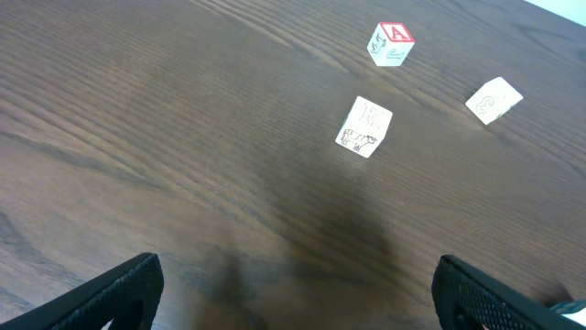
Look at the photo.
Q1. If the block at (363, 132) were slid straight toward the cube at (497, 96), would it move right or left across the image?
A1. Right

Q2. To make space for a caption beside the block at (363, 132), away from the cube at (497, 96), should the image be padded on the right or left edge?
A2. Left

